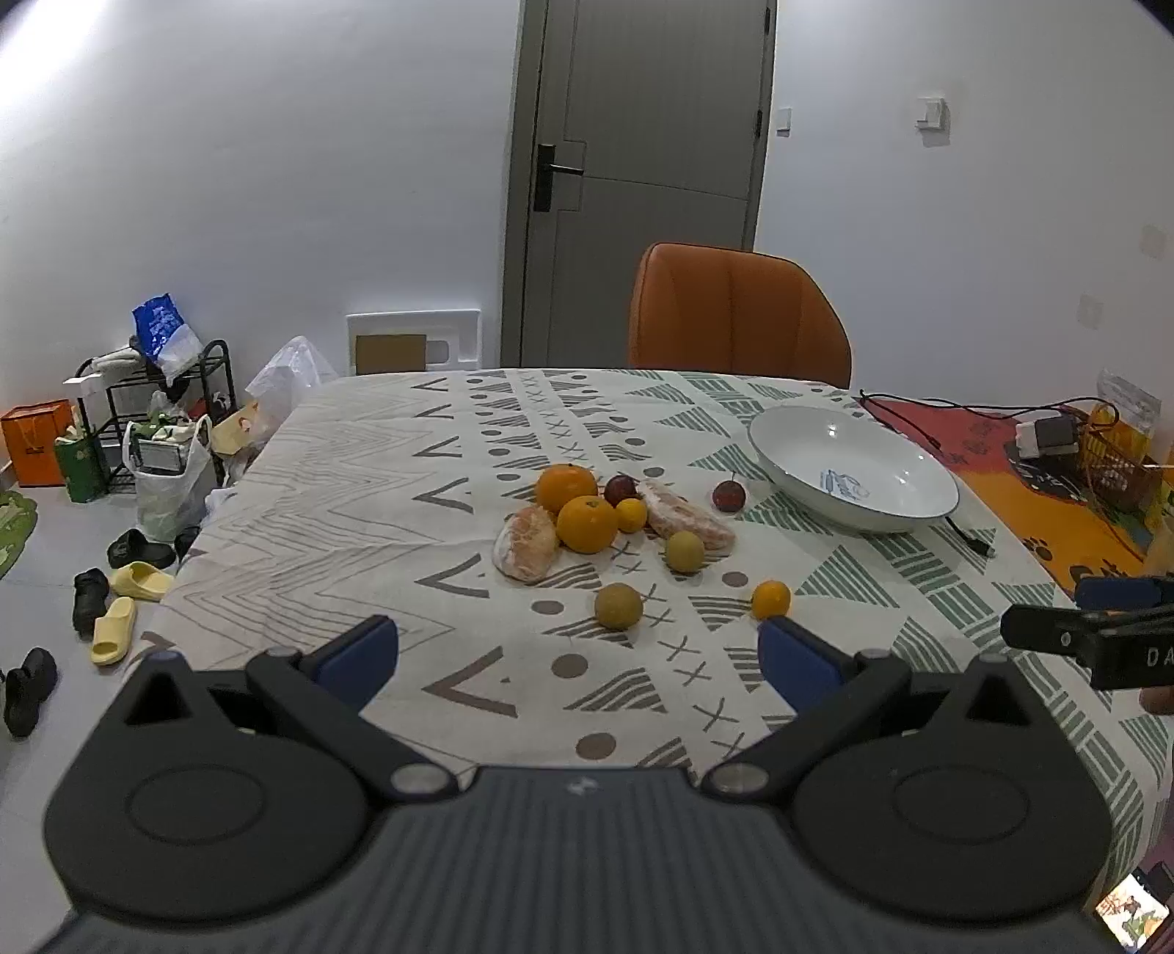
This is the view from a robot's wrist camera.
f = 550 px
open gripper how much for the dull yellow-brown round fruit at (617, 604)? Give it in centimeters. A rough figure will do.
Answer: Approx. 3 centimeters
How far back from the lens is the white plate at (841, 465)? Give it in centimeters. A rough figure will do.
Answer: Approx. 49 centimeters
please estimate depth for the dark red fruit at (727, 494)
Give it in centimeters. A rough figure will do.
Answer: Approx. 41 centimeters
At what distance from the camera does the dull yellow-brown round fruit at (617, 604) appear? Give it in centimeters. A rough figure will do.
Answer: Approx. 29 centimeters
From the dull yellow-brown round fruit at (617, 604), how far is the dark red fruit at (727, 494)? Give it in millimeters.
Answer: Approx. 161 millimeters
